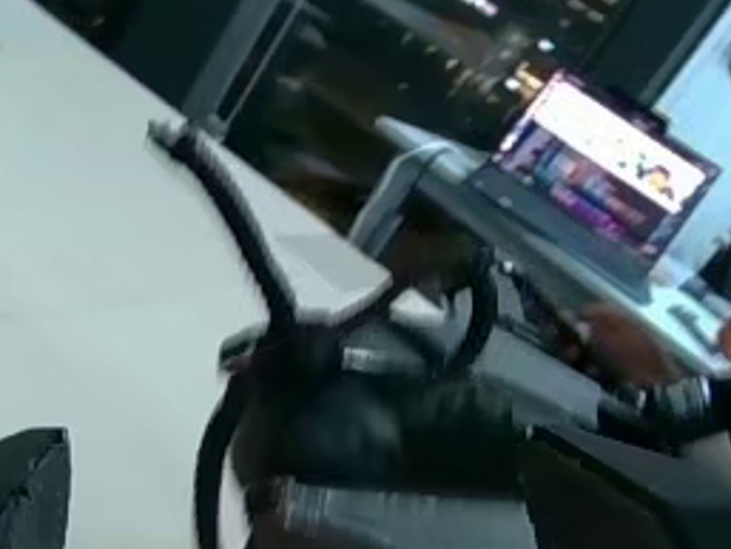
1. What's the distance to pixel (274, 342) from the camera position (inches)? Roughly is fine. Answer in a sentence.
Seen from the camera, pixel (274, 342) lies at a depth of 5 inches.
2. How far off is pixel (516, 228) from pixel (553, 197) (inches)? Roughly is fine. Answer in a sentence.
The straight-line distance between pixel (553, 197) and pixel (516, 228) is 10 inches.
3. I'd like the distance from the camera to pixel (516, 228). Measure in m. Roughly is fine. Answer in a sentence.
In this image, the depth of pixel (516, 228) is roughly 1.46 meters.
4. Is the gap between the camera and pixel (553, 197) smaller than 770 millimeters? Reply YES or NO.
NO
